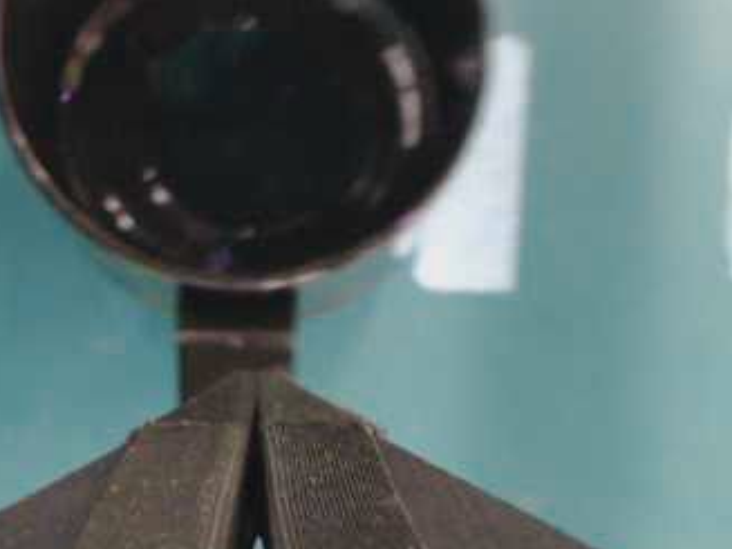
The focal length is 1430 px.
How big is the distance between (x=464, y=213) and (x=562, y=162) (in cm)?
2.1

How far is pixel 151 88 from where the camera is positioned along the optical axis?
0.828 ft

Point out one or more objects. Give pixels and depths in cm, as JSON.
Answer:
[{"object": "glossy black holder", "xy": [240, 48], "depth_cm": 25.5}]

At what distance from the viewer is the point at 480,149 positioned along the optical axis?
26.7 centimetres

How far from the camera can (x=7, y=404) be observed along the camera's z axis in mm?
253

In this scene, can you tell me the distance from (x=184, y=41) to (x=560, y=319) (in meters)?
0.08

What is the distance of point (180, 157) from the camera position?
252 millimetres

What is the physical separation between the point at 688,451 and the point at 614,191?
1.94 inches

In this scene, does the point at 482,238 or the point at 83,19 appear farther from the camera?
the point at 482,238

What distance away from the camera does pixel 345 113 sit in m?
0.25

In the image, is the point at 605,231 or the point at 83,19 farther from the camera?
the point at 605,231

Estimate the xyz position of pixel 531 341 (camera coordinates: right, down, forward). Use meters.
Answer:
(0.030, 0.012, 0.262)

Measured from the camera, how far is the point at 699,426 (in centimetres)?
26.1

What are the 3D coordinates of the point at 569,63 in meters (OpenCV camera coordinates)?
(0.038, -0.039, 0.271)

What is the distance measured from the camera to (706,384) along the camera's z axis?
0.26 metres

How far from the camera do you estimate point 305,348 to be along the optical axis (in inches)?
10.19
